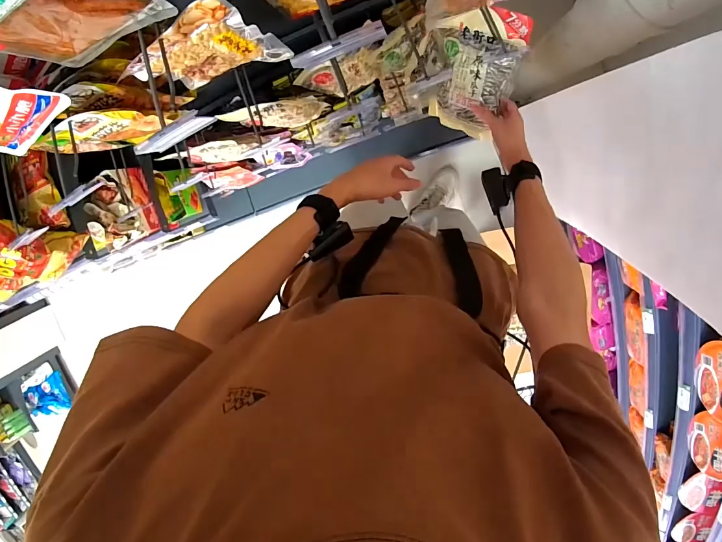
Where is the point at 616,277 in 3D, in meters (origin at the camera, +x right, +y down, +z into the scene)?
(0.743, 0.032, 0.998)

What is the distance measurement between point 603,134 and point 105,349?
61.6 cm

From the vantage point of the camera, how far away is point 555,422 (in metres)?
0.285

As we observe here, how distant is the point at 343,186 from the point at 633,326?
93.0 cm

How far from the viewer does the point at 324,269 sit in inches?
21.65

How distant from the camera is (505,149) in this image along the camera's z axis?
1.911 ft

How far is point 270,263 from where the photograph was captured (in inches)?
17.68

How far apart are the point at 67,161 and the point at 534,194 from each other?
2.849 ft

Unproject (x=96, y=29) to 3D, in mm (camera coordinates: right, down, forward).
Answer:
(-233, -209, 249)

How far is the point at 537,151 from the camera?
740mm

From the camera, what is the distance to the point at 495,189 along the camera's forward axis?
575 millimetres

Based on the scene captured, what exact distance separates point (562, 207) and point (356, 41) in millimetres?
624

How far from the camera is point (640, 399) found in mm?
957

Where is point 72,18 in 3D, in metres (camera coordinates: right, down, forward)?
(-0.236, -0.202, 0.216)

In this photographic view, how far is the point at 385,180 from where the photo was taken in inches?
22.06

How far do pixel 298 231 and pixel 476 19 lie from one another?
0.456 metres

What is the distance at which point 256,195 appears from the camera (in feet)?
4.485
